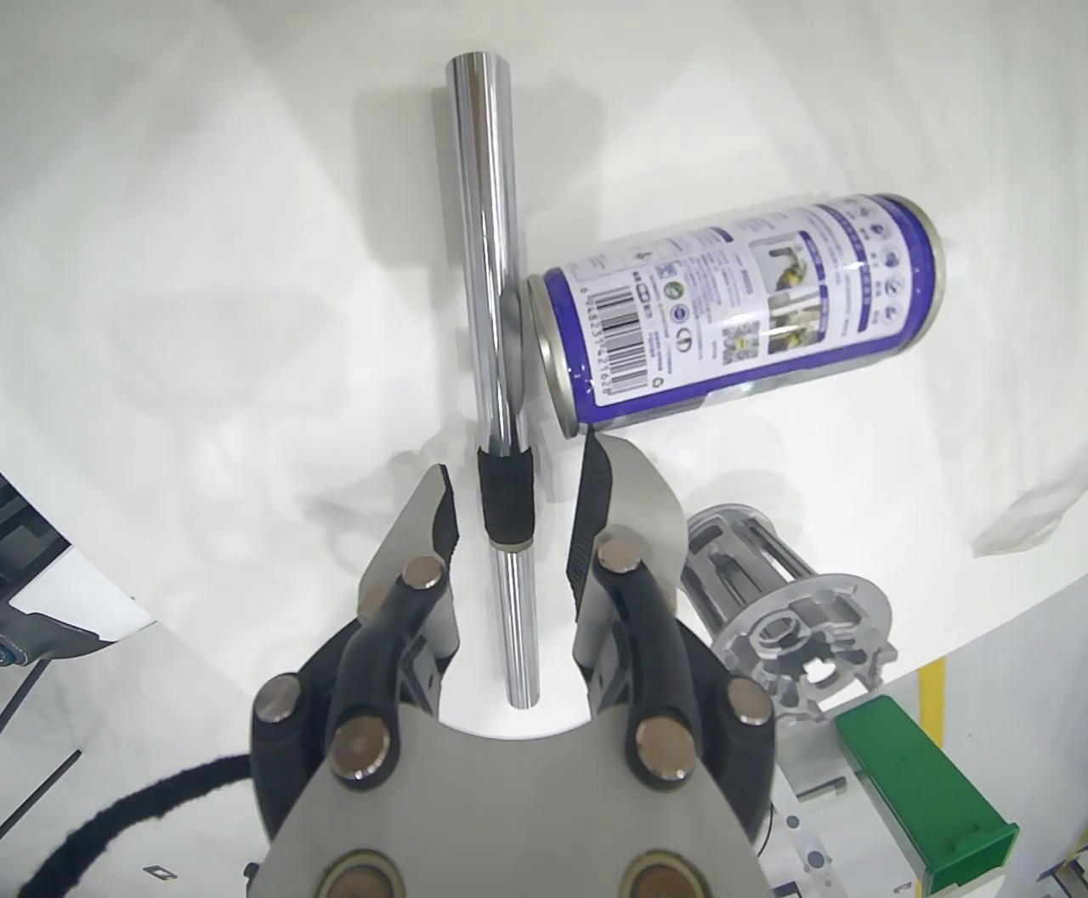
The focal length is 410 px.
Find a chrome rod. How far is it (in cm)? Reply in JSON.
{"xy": [484, 255], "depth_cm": 11.0}
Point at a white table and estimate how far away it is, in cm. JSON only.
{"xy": [212, 255], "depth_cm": 12.0}
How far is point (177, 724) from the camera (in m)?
1.037
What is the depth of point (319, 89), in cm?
10.5
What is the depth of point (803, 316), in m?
0.092
